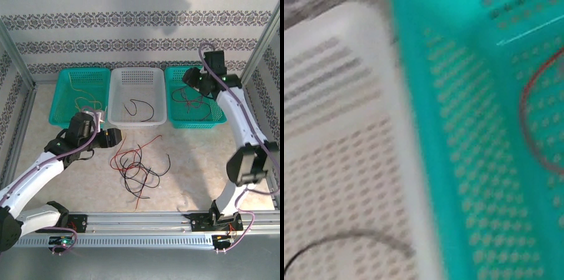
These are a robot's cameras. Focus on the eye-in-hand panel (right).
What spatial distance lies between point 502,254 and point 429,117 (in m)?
0.10

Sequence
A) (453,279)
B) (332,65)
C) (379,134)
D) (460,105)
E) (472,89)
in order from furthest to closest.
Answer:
(379,134) > (332,65) > (472,89) > (460,105) > (453,279)

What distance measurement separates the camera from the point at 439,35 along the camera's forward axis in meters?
0.36

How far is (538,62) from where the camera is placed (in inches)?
15.28

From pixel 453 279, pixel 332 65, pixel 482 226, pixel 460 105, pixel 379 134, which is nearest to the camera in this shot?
pixel 453 279

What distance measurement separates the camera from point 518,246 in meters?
0.32

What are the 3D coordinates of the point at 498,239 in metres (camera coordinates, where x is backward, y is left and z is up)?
(-0.303, -0.046, -0.062)

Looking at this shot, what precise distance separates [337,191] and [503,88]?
177mm

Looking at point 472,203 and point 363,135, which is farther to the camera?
point 363,135

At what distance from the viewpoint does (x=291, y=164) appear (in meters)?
0.49

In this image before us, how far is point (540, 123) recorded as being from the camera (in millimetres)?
374

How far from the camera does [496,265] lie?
29.1 cm

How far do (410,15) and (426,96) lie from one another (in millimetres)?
65

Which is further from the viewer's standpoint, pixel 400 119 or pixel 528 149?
pixel 528 149

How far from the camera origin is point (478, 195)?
30.8 cm

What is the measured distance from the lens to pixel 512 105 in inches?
15.24

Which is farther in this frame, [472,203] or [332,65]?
[332,65]

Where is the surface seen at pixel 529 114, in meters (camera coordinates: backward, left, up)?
(-0.380, -0.081, 0.019)

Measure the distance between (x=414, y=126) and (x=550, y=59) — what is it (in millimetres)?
138

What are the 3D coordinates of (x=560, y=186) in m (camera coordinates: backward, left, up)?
(-0.353, -0.099, -0.034)

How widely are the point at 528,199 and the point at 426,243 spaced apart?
10.7cm

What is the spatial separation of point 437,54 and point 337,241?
0.20m

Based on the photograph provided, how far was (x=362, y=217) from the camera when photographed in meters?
0.43
